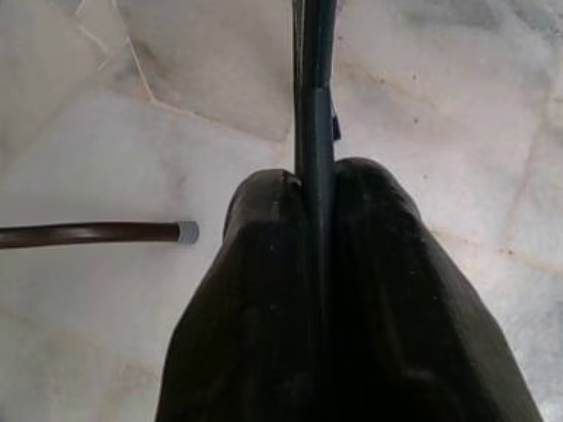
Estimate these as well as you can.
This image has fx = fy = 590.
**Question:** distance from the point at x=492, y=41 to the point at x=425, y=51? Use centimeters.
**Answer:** Roughly 8.5 centimeters.

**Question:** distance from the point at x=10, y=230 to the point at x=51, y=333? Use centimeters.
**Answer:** Roughly 15.3 centimeters.

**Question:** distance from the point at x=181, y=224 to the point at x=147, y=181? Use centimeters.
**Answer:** Roughly 7.4 centimeters.

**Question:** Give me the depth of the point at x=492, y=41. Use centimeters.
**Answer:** 71.7 centimeters from the camera.

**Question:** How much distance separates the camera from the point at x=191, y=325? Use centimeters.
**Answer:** Its depth is about 6.7 centimeters.

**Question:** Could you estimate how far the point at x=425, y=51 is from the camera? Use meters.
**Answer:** I'd estimate 0.716 meters.

